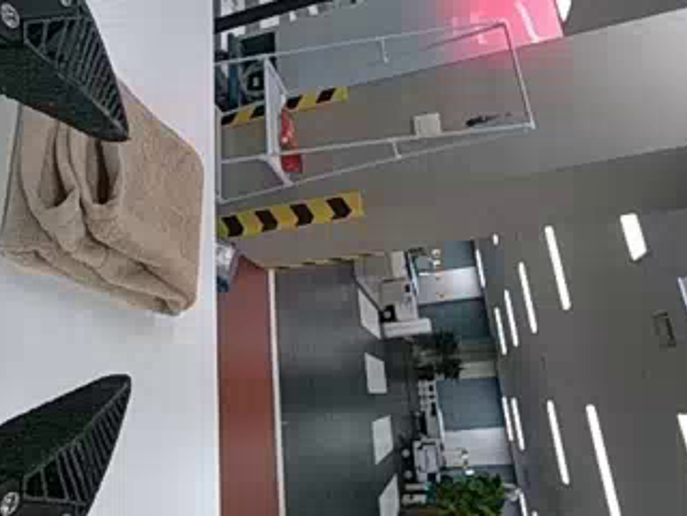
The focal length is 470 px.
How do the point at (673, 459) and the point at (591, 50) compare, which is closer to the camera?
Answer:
The point at (591, 50) is the nearer one.
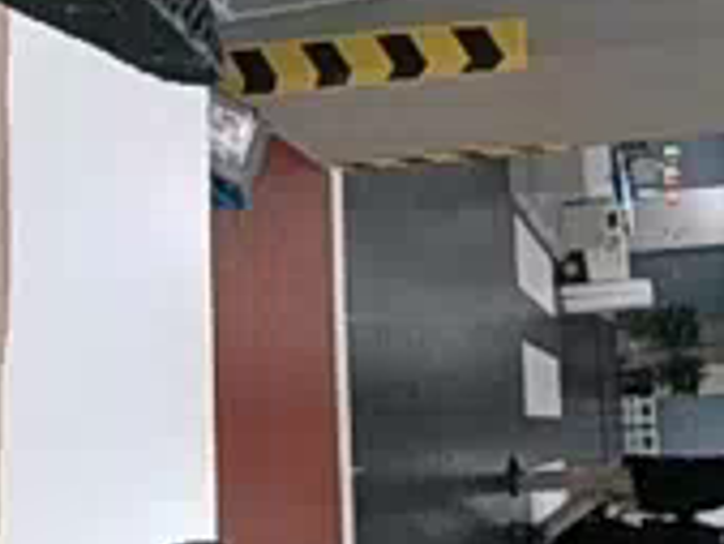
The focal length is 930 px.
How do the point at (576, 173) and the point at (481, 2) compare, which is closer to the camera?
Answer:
The point at (481, 2) is the nearer one.
